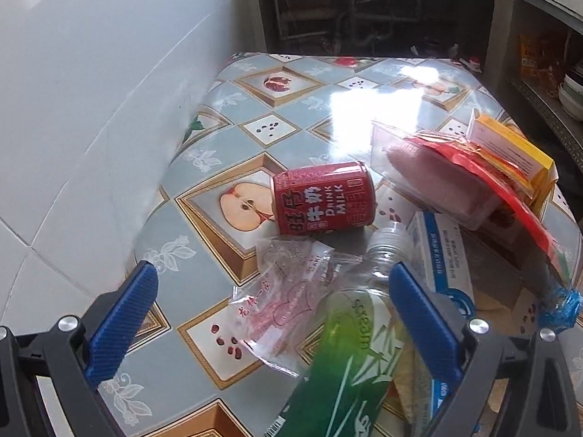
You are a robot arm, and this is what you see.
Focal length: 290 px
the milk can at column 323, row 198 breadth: 6.1 cm.
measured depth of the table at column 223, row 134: 40.1 cm.
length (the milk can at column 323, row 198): 9.0 cm.
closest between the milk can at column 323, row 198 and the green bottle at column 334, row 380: The green bottle.
